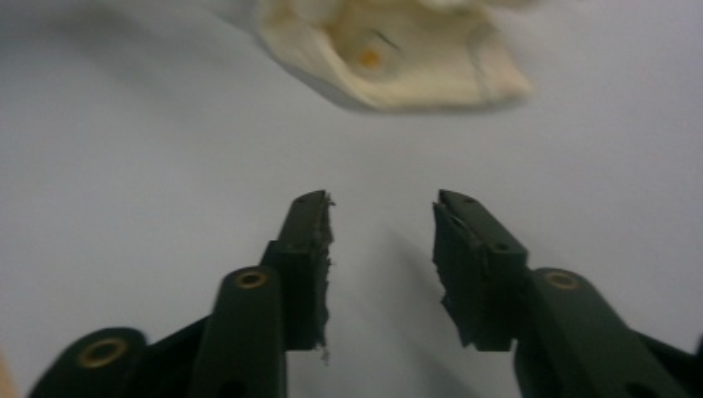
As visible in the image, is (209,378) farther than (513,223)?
No

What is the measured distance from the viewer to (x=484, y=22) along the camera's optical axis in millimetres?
186

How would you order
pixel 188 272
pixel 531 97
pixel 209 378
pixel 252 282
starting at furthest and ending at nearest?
1. pixel 531 97
2. pixel 188 272
3. pixel 252 282
4. pixel 209 378

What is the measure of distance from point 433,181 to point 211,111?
0.114 metres

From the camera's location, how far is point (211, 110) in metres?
0.180

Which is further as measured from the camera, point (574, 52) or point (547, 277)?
point (574, 52)

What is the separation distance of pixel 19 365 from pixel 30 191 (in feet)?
0.254

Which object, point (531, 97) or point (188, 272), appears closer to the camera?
point (188, 272)

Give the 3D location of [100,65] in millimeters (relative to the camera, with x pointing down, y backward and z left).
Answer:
(-75, -201, 141)

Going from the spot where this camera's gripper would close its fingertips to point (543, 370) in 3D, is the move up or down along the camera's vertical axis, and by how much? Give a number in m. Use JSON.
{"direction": "down", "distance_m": 0.021}

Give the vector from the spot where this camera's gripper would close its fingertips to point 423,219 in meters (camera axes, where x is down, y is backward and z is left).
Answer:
(0.002, -0.033, -0.020)

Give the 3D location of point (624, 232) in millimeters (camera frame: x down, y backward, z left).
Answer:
(13, -138, -105)

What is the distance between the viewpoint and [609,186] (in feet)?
0.483

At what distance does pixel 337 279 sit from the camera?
0.445 ft

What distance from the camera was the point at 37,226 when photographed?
153 mm

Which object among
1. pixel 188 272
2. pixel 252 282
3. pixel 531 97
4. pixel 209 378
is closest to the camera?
pixel 209 378

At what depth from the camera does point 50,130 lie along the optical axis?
0.589 ft

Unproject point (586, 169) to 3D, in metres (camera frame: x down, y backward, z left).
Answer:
(-0.012, -0.151, -0.099)

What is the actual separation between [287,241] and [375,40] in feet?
0.491

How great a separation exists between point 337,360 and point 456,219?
2.72 inches

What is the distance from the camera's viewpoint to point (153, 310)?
133mm

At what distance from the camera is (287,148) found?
6.53 inches

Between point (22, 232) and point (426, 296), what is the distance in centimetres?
17.0

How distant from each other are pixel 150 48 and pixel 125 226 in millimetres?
114

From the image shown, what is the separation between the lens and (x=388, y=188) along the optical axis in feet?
0.502

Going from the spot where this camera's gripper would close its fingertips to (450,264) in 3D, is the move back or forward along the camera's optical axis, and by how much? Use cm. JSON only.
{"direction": "back", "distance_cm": 2.6}

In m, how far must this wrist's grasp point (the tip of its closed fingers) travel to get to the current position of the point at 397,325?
0.041
